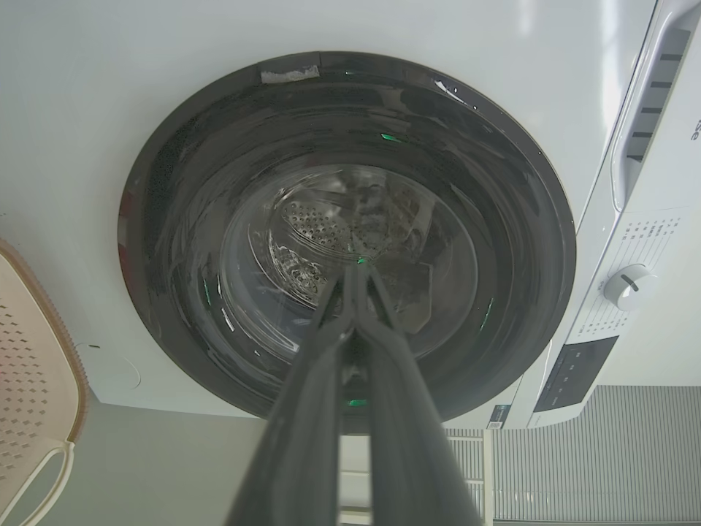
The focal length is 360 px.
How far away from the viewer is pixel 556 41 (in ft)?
0.92

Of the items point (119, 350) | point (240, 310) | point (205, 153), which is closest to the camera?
point (205, 153)

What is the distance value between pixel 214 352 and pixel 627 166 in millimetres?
528

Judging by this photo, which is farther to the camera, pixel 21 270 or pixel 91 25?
pixel 21 270

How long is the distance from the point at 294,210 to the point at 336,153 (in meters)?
0.11

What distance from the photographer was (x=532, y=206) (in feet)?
1.11

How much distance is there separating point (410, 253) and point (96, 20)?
0.39 metres

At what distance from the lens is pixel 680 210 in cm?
37.6

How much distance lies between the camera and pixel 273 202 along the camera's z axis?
1.341 ft

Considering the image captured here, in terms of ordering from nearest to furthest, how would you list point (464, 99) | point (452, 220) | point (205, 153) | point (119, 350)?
point (464, 99), point (205, 153), point (452, 220), point (119, 350)

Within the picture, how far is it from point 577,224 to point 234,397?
1.625ft

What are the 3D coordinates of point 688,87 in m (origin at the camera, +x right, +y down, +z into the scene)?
(0.306, -0.159, 0.297)

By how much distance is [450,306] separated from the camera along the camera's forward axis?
1.480ft

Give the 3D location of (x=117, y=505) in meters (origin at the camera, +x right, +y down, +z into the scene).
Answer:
(-0.466, 0.486, 0.718)

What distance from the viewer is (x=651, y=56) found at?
11.20 inches

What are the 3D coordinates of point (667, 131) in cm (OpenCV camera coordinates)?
(30.8, -12.8, 32.4)

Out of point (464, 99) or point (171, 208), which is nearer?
point (464, 99)

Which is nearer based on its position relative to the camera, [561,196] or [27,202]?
[561,196]

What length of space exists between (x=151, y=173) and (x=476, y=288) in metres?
0.37

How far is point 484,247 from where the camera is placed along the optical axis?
0.39 meters

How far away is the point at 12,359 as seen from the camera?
17.65 inches

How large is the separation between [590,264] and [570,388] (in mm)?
250

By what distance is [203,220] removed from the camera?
1.262ft
